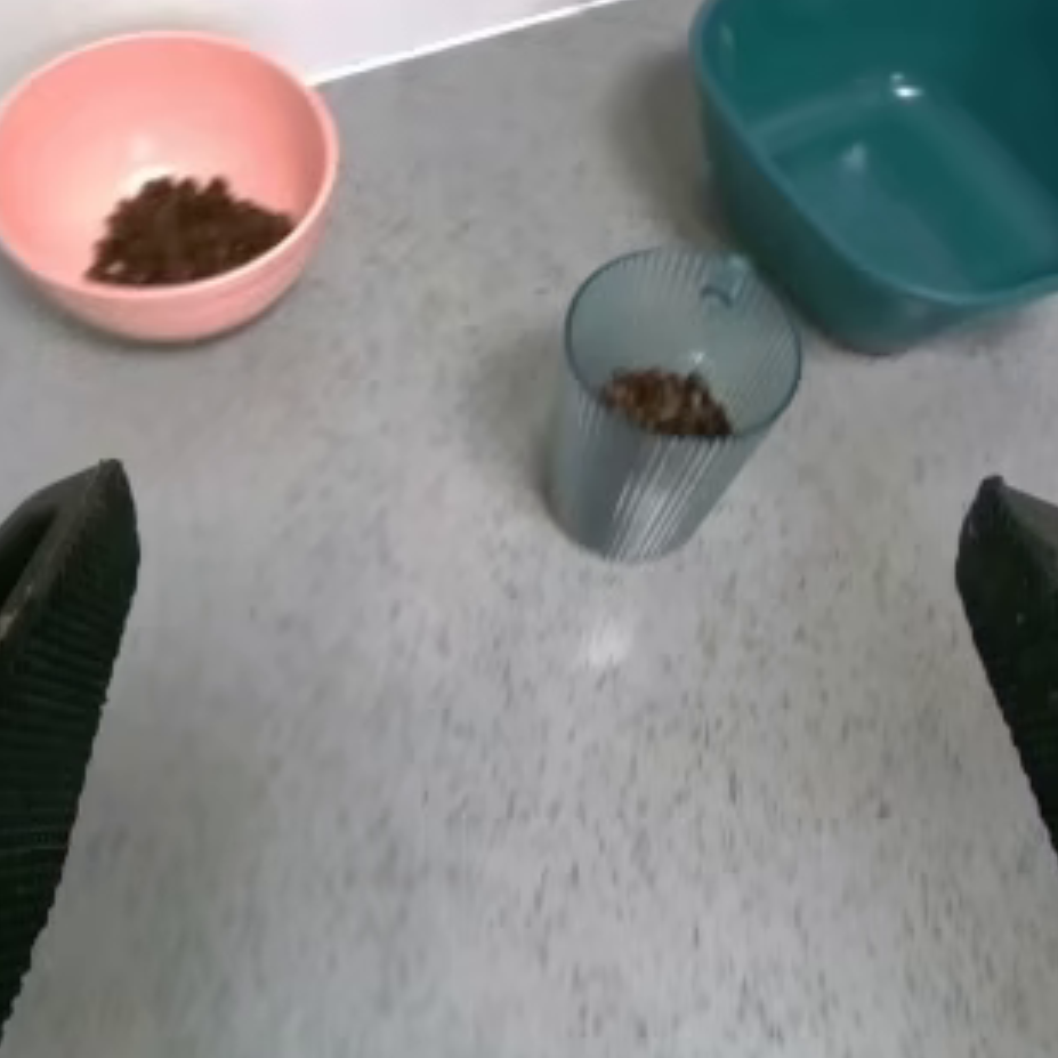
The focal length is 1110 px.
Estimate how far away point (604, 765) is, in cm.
42.6
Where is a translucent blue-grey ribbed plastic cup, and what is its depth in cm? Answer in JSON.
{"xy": [669, 313], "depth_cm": 41.7}
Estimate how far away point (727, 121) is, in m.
0.47
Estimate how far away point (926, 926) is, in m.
0.41
